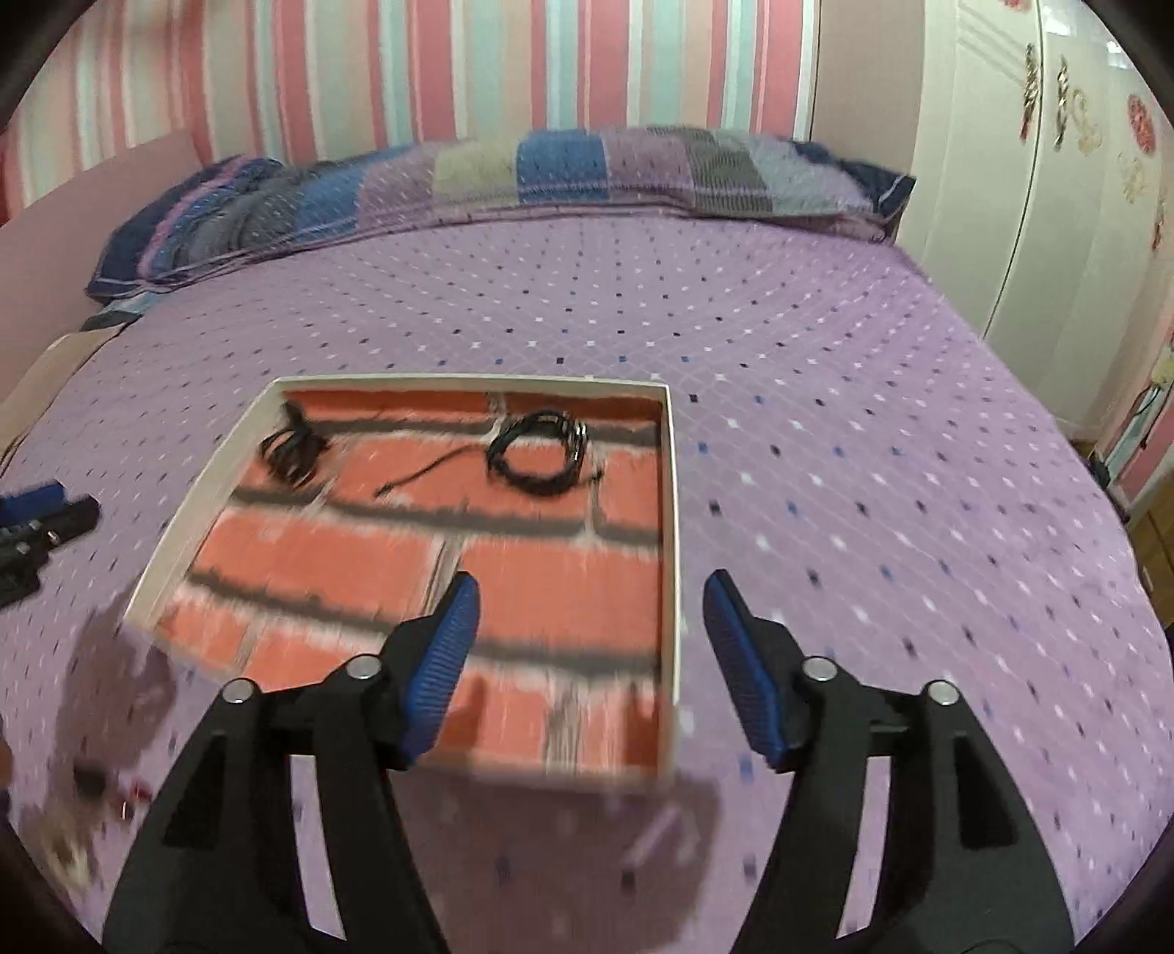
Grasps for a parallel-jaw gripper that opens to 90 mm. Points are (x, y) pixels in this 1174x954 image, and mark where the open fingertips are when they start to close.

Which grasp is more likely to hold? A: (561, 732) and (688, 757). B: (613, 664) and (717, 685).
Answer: B

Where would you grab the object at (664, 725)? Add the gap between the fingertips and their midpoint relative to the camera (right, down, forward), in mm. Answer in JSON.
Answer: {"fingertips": [[638, 587], [698, 604]], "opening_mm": 31, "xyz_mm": [41, 64, 218]}

